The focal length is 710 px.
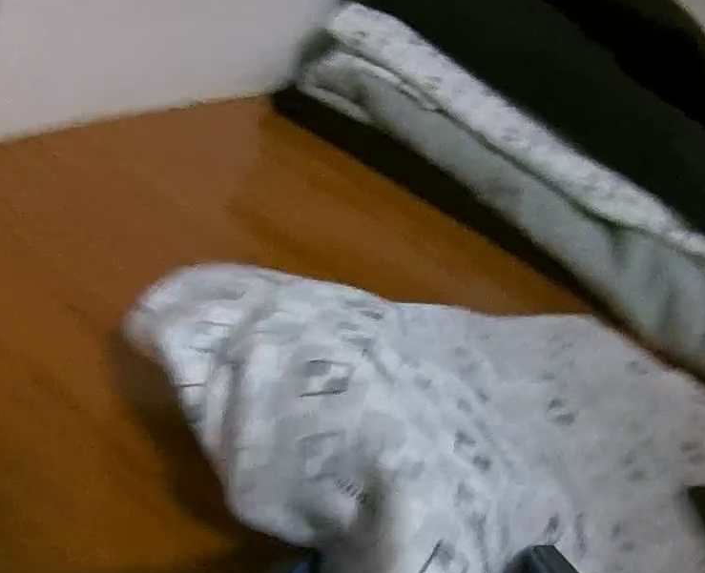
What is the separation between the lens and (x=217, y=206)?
298mm

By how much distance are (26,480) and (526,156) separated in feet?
1.17

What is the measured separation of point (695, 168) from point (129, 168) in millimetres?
323

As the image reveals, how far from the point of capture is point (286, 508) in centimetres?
13.6

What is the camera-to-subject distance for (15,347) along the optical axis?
0.18m

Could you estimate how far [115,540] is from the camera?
0.481 ft

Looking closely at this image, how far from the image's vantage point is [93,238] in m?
0.24

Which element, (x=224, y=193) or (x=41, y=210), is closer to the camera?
(x=41, y=210)

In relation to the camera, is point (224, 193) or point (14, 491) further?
point (224, 193)

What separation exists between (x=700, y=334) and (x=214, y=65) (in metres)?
0.32

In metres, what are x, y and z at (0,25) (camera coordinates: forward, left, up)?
(0.228, 0.129, 0.099)

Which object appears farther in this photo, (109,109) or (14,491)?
(109,109)

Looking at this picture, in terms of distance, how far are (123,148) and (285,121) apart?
0.14m

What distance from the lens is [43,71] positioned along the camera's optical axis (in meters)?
0.26

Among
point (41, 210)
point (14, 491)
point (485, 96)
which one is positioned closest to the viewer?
point (14, 491)

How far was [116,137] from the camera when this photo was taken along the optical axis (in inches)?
12.26

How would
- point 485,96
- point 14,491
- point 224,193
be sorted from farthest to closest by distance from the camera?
point 485,96 → point 224,193 → point 14,491

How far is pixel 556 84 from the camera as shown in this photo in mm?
418

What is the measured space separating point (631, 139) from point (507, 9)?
113mm

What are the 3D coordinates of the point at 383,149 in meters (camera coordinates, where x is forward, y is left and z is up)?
(0.429, -0.018, 0.083)

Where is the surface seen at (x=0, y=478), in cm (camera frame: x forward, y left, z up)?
(14.5, 8.1, -4.0)

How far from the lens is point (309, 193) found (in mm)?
357

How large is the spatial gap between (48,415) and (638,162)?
1.209ft
